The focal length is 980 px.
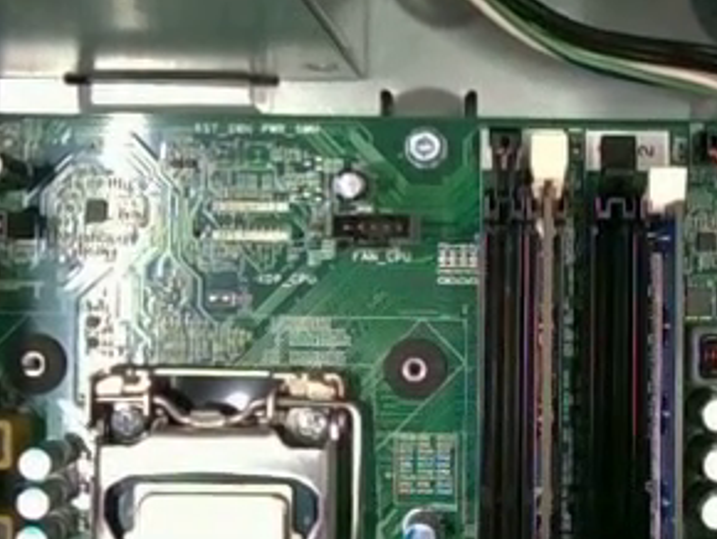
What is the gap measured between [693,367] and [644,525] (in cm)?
3.0

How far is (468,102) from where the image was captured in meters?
0.201

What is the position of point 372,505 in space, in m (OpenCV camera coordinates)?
(0.003, 0.046, 0.194)

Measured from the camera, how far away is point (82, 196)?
20.2 centimetres

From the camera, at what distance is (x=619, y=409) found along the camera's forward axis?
175mm

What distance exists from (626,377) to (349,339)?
0.054 m

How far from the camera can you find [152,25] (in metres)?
0.164

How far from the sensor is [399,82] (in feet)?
0.667

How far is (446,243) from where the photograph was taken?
7.57 inches

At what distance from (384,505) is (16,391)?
0.076 metres

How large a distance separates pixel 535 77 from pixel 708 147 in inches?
1.55

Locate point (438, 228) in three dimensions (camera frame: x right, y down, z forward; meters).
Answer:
(0.016, -0.008, 0.192)

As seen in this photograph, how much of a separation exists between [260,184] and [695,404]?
9.4 cm

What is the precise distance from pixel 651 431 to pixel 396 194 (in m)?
0.067

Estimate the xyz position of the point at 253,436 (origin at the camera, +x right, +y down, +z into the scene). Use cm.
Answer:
(-1.9, 3.2, 19.3)

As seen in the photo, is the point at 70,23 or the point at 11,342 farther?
the point at 11,342

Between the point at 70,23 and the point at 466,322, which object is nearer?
the point at 70,23

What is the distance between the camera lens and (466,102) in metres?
0.201

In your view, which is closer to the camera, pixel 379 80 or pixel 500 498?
pixel 500 498

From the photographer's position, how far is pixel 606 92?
0.195m

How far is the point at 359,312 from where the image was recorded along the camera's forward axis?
7.66 inches
